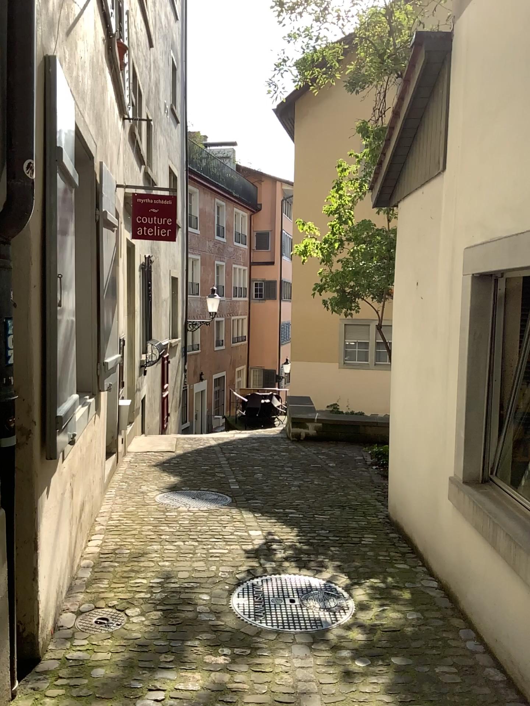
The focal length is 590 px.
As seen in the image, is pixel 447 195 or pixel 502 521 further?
pixel 447 195

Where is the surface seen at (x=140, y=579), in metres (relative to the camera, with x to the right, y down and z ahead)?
(-0.76, 1.38, 3.56)

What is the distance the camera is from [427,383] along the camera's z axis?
3.93 m

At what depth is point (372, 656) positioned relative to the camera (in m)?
2.77

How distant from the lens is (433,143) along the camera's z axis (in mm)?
3812

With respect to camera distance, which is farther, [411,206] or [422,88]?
[411,206]

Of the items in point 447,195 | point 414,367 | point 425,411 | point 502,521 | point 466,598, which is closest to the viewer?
point 502,521

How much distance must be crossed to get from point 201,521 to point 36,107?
335 cm

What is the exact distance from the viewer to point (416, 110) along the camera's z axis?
4.25 m

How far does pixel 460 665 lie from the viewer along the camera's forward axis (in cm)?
269

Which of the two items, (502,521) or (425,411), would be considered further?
(425,411)

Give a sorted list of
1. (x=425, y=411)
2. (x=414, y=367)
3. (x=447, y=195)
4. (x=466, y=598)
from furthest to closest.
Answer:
1. (x=414, y=367)
2. (x=425, y=411)
3. (x=447, y=195)
4. (x=466, y=598)

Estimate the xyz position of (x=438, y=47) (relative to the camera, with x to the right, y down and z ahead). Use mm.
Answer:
(1099, -1936, 3746)

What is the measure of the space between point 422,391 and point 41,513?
256cm

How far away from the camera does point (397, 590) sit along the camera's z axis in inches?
138

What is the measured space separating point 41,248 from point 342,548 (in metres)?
2.93

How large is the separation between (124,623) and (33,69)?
2.59m

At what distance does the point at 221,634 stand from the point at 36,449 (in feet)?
4.30

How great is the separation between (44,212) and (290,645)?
2311mm

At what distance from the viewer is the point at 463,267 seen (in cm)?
319

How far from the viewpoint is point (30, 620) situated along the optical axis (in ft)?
8.27

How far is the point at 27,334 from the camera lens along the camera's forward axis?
2475mm

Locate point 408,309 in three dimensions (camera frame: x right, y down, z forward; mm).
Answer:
(1105, -327, 4570)
